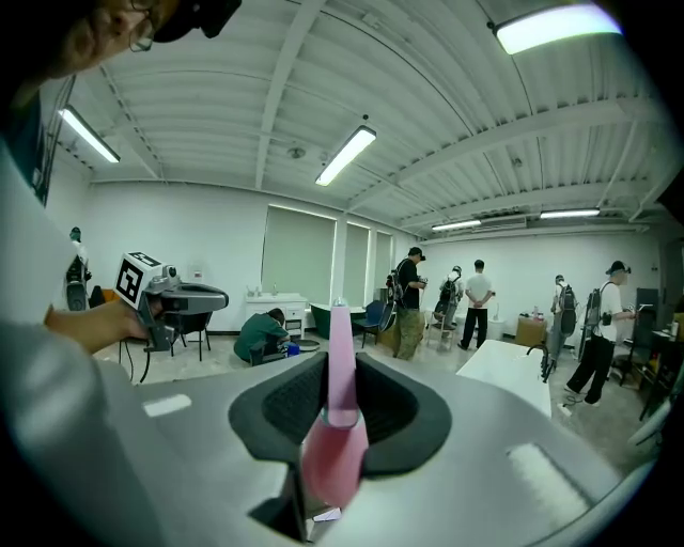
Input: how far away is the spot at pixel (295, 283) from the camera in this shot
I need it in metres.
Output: roughly 3.392 m
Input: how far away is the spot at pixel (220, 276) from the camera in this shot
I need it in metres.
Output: roughly 2.583 m
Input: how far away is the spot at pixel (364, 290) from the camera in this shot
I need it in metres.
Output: roughly 4.323 m
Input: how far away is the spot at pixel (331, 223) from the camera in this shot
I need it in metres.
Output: roughly 3.755 m
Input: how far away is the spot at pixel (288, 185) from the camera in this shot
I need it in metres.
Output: roughly 2.874 m
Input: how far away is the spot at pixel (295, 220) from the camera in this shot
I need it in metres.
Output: roughly 3.324 m
